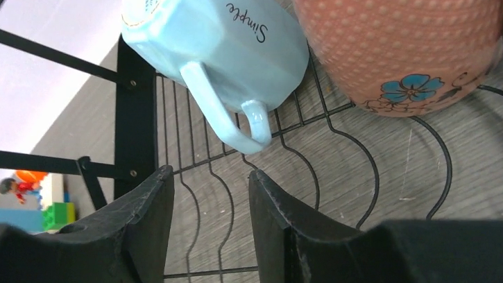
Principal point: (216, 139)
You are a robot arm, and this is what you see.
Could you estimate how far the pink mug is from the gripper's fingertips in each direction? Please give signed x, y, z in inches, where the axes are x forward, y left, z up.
-1.8, -2.7, 2.3
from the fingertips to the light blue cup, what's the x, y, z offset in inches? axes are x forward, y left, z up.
0.2, 0.0, 2.9
